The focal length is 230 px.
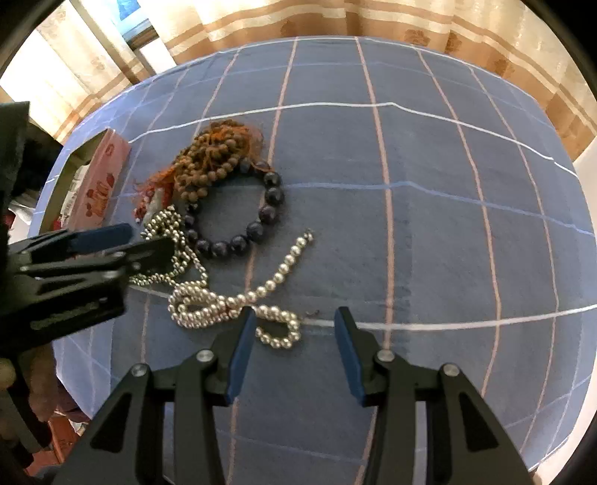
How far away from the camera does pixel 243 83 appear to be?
0.212 metres

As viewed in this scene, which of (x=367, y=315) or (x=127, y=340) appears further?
(x=127, y=340)

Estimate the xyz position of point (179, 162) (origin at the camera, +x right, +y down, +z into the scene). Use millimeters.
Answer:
(-91, -75, 158)

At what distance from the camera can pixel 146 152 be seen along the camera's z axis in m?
0.211

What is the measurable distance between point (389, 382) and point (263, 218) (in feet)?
0.399

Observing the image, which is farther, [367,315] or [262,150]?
[262,150]

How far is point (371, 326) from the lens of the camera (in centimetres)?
12.4

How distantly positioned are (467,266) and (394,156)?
0.097 metres

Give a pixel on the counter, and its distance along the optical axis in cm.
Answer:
(429, 243), 13.0 cm

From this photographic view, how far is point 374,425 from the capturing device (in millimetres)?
106

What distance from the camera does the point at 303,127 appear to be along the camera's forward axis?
174 mm

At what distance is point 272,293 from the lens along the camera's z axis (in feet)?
0.462

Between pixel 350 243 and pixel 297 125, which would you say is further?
pixel 297 125

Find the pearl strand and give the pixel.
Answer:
(239, 302)

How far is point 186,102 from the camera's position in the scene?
22.5 centimetres

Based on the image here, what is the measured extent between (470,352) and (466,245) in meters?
0.073

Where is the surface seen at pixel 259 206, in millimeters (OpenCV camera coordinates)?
(-23, -35, 162)

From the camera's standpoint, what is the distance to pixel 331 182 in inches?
6.07

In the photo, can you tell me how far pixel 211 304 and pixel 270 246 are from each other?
0.183 feet
